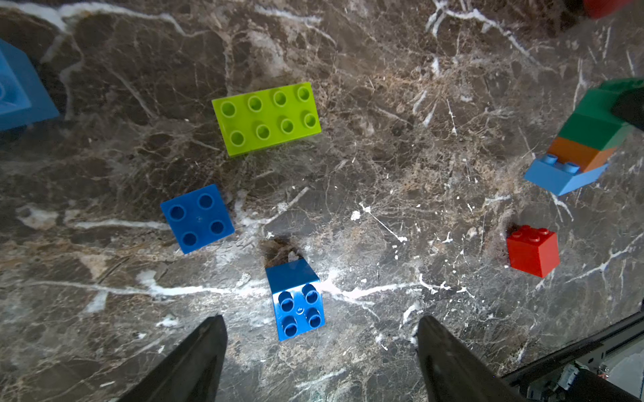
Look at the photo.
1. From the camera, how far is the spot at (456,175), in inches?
9.1
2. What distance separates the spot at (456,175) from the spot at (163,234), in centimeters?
26.1
